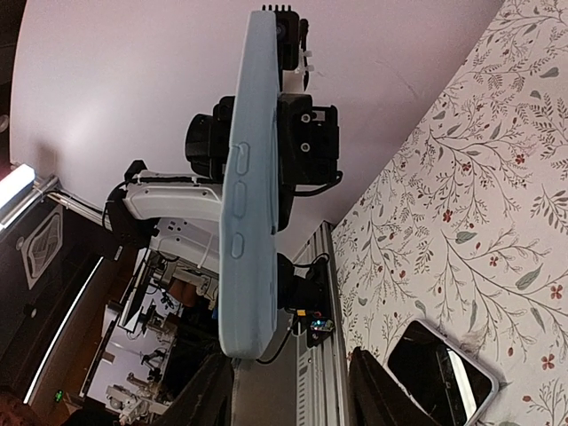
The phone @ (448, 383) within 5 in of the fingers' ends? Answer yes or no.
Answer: No.
